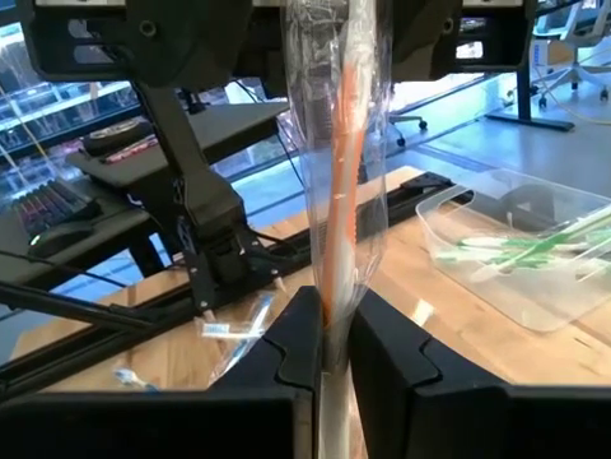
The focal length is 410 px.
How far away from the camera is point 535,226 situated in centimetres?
52.5

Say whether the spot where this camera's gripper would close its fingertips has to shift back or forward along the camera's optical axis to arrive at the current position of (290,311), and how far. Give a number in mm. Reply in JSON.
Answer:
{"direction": "back", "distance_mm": 23}

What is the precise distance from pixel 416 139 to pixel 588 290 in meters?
3.266

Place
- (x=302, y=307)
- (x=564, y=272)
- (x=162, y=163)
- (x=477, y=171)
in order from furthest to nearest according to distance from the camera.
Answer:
1. (x=477, y=171)
2. (x=162, y=163)
3. (x=564, y=272)
4. (x=302, y=307)

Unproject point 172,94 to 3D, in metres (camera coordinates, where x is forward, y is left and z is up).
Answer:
(0.486, 0.159, 0.160)

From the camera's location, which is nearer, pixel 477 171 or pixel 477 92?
pixel 477 171

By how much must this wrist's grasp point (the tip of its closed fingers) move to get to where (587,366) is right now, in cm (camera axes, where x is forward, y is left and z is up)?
(24.4, -23.3, -9.9)

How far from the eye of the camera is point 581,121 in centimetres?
287.7

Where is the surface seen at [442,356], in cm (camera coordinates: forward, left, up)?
(6.7, -2.2, -2.0)

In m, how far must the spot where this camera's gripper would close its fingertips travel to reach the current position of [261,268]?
0.500

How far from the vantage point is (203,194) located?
1.720 feet

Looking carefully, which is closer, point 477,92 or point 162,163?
point 162,163

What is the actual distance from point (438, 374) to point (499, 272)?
441mm

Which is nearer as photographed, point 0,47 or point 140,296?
point 140,296

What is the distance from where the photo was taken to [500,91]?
12.370ft

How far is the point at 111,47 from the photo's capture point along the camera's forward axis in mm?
147

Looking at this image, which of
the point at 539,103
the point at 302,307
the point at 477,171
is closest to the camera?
the point at 302,307

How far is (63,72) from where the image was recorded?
0.143 m

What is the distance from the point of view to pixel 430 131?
3.582m

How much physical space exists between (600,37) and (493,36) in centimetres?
376.8

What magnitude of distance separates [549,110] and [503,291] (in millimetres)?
3373

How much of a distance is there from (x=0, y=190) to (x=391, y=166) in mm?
3020

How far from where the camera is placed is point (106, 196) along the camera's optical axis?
0.953 meters

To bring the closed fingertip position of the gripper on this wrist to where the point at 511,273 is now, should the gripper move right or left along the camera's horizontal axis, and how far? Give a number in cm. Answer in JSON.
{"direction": "right", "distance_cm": 21.4}

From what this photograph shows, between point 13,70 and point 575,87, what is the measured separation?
4391 mm

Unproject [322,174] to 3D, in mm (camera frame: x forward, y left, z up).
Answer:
(89, -4, 12)

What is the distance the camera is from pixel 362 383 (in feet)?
0.270
